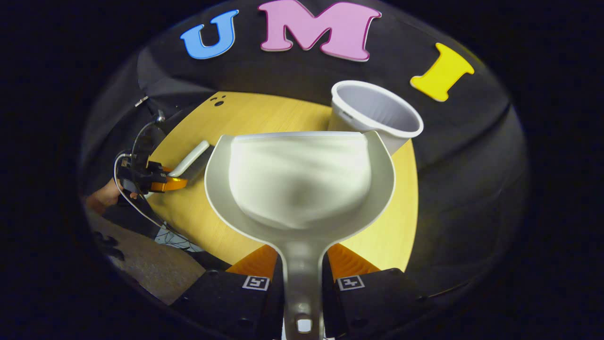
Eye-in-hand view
Need depth of point [315, 60] from the camera. Report lengths in centimeters. Leave out the unit.

31.6

If I drew a straight line from point [315, 203] to point [315, 60], how long would it be in centimeters? Leave out the unit.

43.6

Give me the range from the camera to point [296, 189]. Report lengths in centimeters. Leave out the unit.

17.5

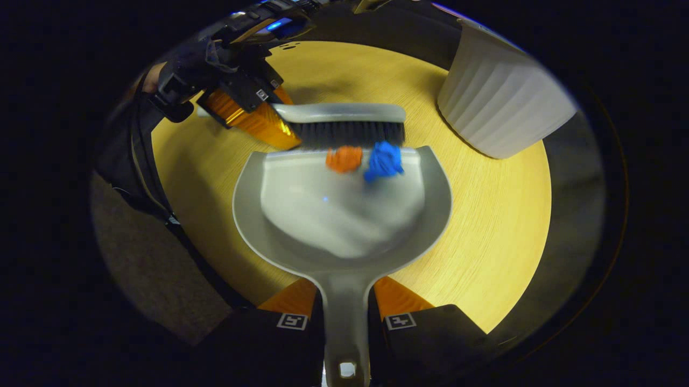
Need depth of point [318, 274] from the camera. Report lengths in centimeters. Leave out the unit.

11.5

If I drew a straight line from point [360, 186] to point [318, 274], how long would it be in centimeters? Leave out the unit.

11.2

Give me the range from the camera to point [244, 142]. Report lengths in centimeters. Leave out the unit.

23.4

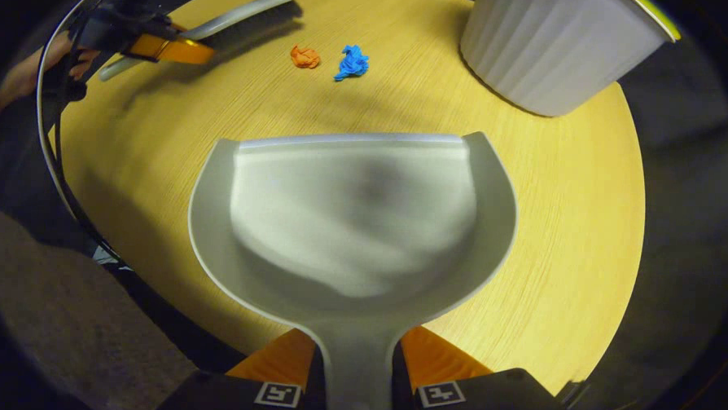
Need depth of point [252, 375] from the camera. Report lengths in centimeters. Leave out the unit.

7.6

If I drew a straight line from point [252, 375] to point [326, 187], how long would it be in centimeters? Leave out the unit.

14.4

Give me the range from the camera to point [326, 187]. Report lengths in centimeters. Leave out the unit.

18.6

